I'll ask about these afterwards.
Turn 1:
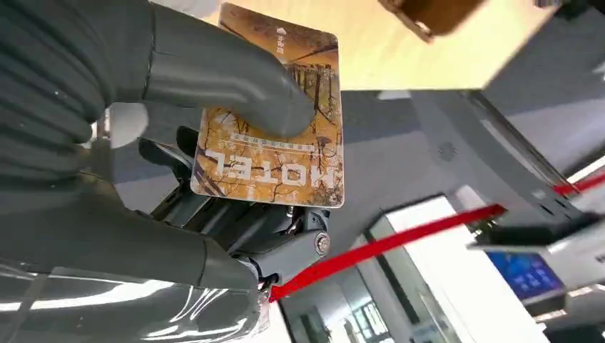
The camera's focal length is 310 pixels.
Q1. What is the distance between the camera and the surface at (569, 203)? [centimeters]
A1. 115.2

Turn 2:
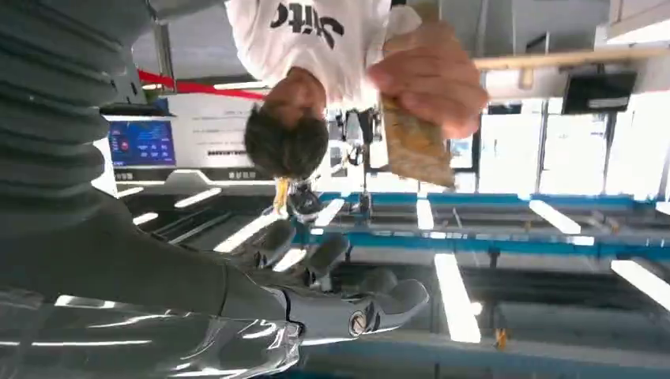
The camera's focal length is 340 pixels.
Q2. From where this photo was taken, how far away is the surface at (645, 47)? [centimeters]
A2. 205.9

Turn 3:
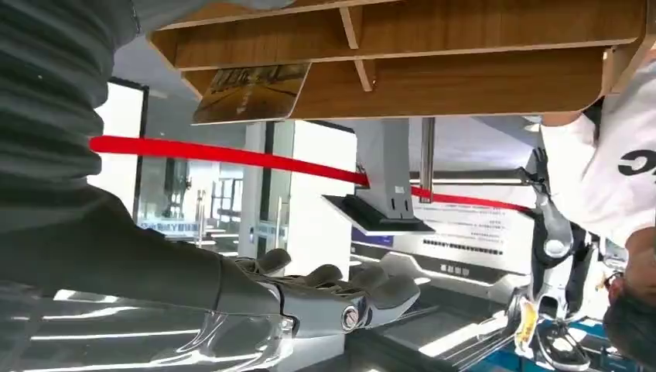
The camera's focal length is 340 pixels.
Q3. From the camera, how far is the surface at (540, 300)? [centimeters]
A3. 163.1

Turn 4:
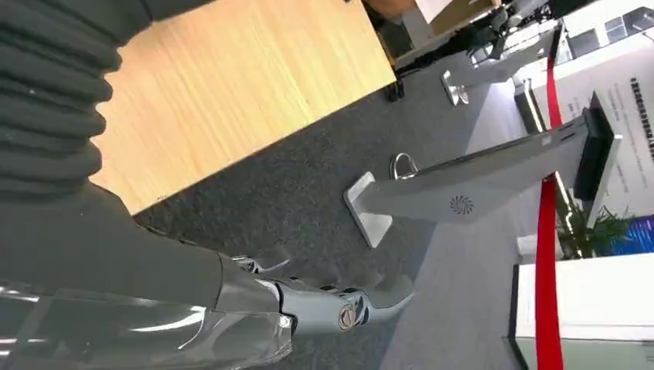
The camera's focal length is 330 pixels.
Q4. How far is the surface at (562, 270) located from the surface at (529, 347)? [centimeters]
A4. 85.3

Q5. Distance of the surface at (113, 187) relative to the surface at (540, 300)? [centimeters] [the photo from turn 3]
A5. 312.5

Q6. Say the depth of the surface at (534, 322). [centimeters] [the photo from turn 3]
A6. 172.6

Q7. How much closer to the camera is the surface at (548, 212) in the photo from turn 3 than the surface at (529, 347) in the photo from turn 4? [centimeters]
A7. 113.8

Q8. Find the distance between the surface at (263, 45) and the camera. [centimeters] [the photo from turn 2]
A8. 85.2

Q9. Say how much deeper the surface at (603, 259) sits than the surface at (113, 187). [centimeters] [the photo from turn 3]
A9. 67.3

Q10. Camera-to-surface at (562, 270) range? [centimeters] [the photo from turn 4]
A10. 306.3

